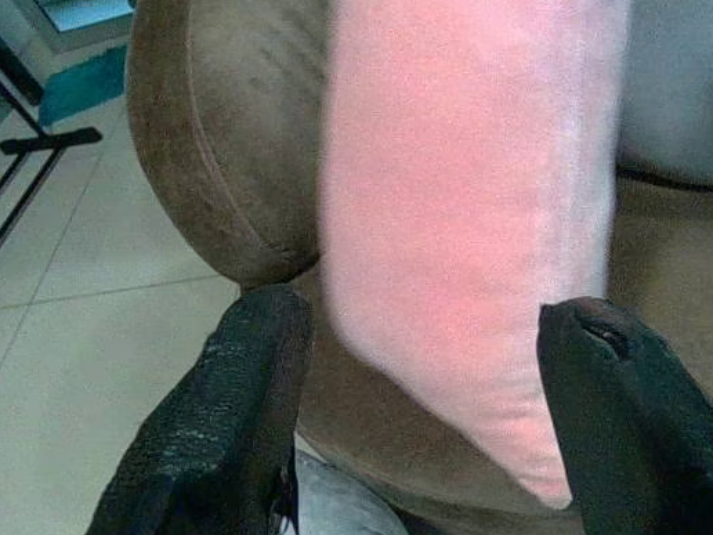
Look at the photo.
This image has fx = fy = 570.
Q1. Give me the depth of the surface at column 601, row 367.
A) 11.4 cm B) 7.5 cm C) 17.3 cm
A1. B) 7.5 cm

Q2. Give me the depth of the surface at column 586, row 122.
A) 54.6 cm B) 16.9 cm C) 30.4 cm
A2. C) 30.4 cm

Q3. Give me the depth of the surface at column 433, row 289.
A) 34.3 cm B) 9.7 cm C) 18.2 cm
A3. A) 34.3 cm

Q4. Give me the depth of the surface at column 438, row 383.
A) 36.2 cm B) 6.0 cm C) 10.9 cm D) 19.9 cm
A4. A) 36.2 cm

